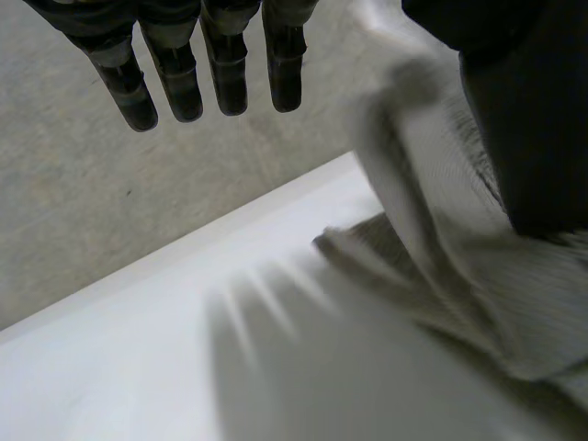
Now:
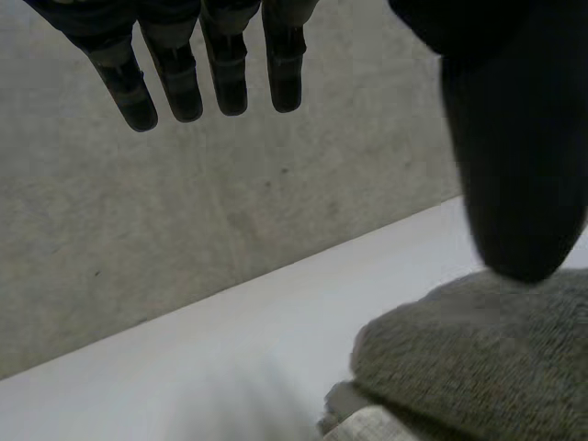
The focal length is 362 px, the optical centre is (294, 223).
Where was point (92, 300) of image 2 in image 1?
[129, 220]
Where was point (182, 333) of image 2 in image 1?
[220, 235]
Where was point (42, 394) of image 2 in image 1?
[99, 301]
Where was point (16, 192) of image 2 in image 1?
[34, 117]
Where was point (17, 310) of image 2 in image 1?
[62, 234]
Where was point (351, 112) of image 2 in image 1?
out of view
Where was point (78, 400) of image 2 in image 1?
[131, 298]
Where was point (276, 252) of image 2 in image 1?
[304, 154]
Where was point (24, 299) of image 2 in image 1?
[66, 223]
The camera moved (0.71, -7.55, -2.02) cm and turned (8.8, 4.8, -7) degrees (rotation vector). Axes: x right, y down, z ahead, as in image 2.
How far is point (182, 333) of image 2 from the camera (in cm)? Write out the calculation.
Match in image 1: (220, 235)
Lens distortion: small
With the camera's turn undone = (220, 235) rotated by (-8.8, -4.8, 7) degrees = (182, 281)
Disparity in y = 281 - 333 = -52 px
Pixels from centre = 281 - 223 = 58 px
Depth = (focal length · move down - pixels from centre · move ahead) / disparity = (362 · (-7.55) - 58 · (-2.02)) / (-52) = (-2733.1 - (-117.16)) / (-52) = -2615.94 / (-52) = 50.3 cm
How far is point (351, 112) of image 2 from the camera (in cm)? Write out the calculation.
Match in image 1: out of view, so can't triangulate
Depth by eye ≈ 70.8 cm
